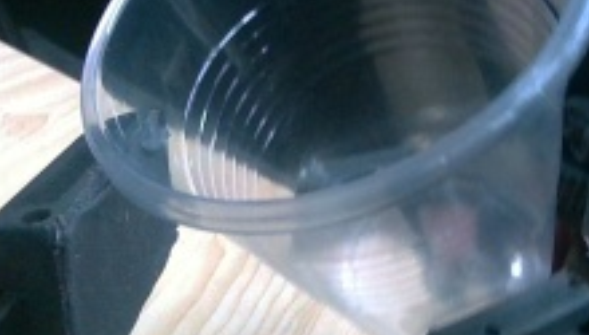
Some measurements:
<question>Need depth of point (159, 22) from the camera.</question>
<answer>Roughly 110 millimeters from the viewpoint.</answer>
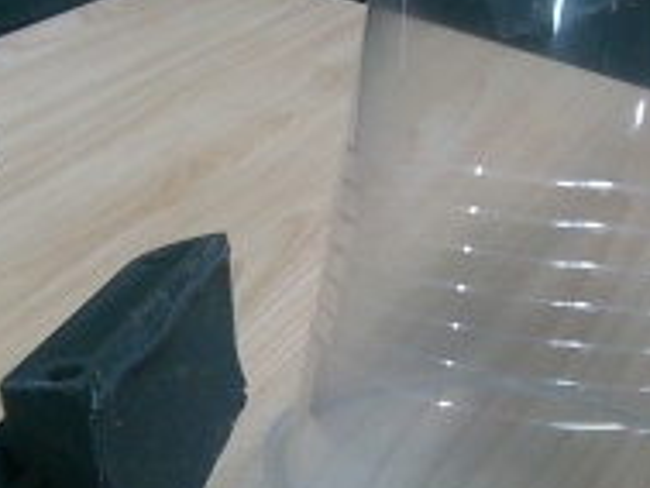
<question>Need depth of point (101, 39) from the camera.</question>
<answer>Roughly 450 millimeters from the viewpoint.</answer>
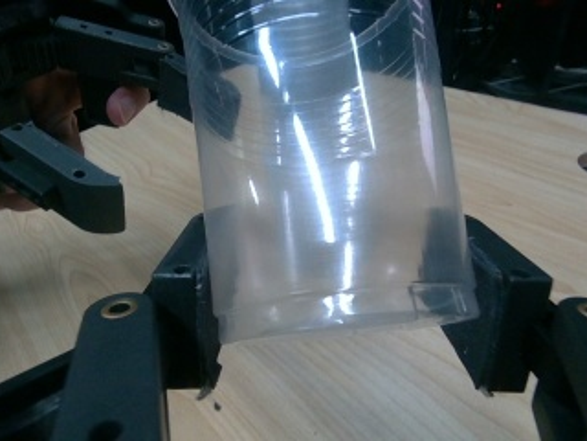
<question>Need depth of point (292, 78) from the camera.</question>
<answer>Roughly 70 millimeters from the viewpoint.</answer>
